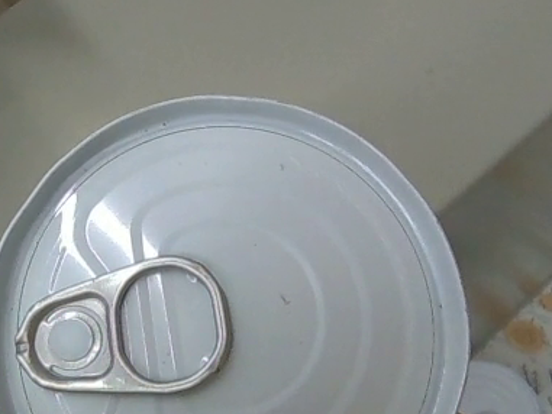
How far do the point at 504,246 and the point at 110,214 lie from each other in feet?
0.71

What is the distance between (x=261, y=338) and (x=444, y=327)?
27 millimetres

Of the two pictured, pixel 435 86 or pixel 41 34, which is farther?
pixel 41 34

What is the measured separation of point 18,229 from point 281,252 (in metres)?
0.04

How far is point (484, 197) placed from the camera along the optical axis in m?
0.19

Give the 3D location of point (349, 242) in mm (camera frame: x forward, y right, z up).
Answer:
(90, 11, -6)

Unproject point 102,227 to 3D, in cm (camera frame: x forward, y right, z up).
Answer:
(9.1, -2.9, -0.3)

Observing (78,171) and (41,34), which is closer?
(78,171)

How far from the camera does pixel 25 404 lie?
81 millimetres

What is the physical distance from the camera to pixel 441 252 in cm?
9.0

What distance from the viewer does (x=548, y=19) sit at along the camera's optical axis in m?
0.20

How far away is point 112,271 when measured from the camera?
87 millimetres

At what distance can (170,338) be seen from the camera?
8.4 centimetres

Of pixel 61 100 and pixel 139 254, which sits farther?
pixel 61 100

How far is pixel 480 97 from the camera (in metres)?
0.18

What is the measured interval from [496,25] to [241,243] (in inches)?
5.91

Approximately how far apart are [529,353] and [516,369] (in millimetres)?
18

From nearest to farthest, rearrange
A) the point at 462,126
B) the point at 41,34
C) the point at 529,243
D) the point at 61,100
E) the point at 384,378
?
the point at 384,378 → the point at 462,126 → the point at 61,100 → the point at 41,34 → the point at 529,243

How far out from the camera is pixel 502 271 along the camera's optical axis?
299 mm

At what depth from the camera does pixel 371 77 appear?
0.20 metres

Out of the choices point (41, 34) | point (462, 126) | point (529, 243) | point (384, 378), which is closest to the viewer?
point (384, 378)

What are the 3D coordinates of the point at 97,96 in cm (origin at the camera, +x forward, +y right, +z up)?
(21.5, -6.9, 4.3)

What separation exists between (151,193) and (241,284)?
21mm
